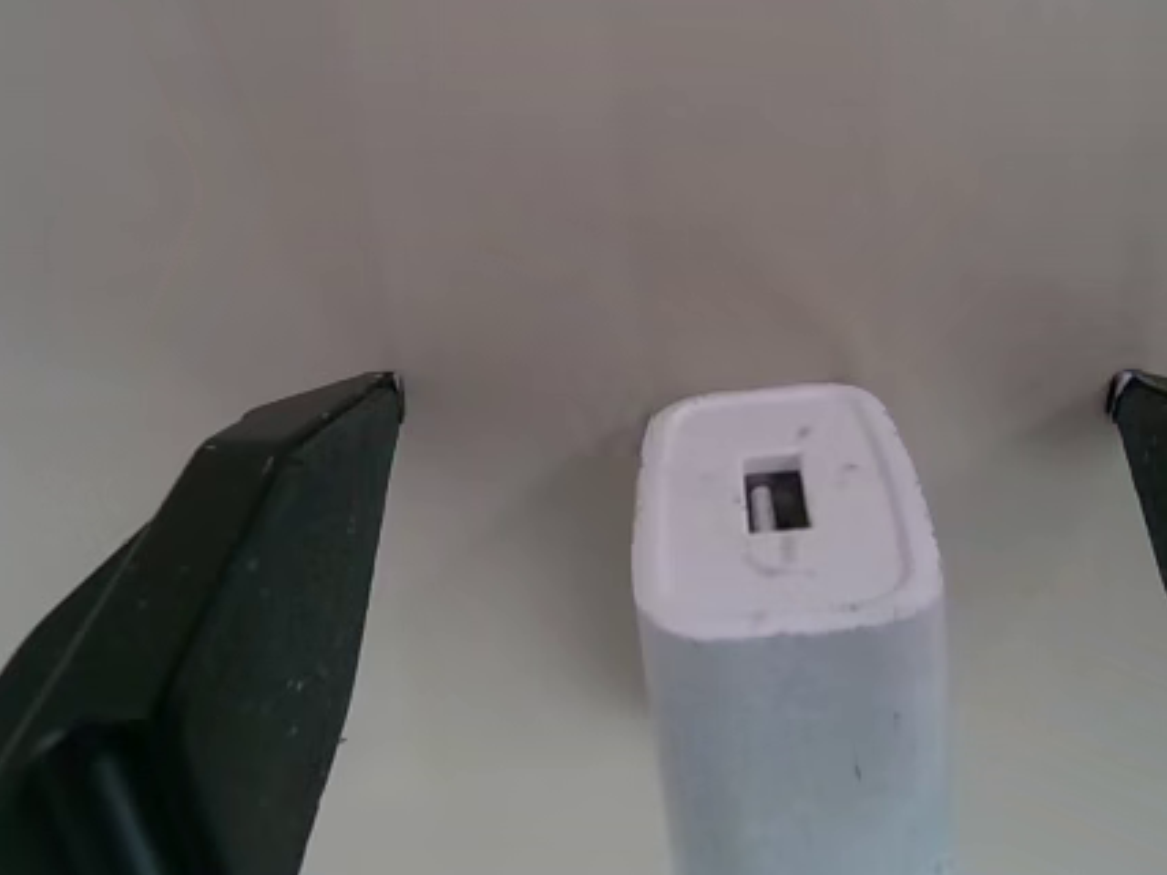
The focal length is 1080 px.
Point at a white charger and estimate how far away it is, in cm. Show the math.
Position in the image: (785, 613)
Opposite edges: (651, 696), (942, 676)
Span in the image = √((942 − 651)² + (696 − 676)²) = 292 px
True span ≈ 2.3 cm
Depth = focal length × true span ÷ span in the image = 1080 × 2.3 ÷ 292 = 8.5 cm
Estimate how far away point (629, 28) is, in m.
0.091
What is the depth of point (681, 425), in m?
0.098
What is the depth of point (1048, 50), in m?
0.091
